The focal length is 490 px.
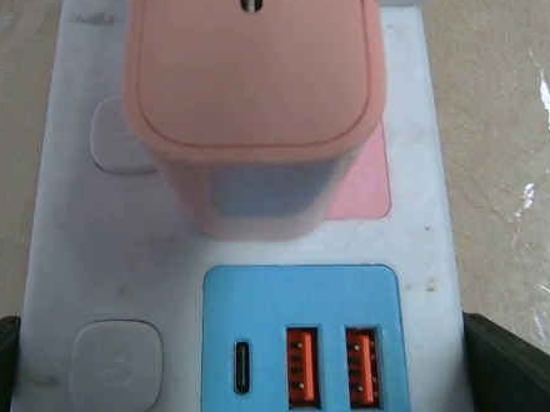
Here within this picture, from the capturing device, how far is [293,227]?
79 mm

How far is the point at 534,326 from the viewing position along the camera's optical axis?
141 mm

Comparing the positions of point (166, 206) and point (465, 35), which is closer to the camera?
point (166, 206)

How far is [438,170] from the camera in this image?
3.73 inches

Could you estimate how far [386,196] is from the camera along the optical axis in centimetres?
9.3

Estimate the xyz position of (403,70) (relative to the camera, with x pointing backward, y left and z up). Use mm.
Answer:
(-98, -26, 27)

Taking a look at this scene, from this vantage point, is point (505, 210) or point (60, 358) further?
point (505, 210)

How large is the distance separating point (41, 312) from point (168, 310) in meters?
0.022

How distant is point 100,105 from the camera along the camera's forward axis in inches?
3.58

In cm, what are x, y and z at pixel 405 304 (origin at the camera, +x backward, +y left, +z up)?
(-8.9, -2.3, -1.7)

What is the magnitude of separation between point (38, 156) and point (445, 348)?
140mm

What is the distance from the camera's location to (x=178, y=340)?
8.4 cm

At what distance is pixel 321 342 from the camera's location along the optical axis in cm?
8.6

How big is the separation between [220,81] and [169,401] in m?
0.057

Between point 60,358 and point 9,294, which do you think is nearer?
point 60,358

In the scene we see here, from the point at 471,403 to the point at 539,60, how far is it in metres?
0.110

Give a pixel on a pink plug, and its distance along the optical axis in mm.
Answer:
(253, 35), 51 mm

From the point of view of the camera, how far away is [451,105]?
0.494 feet
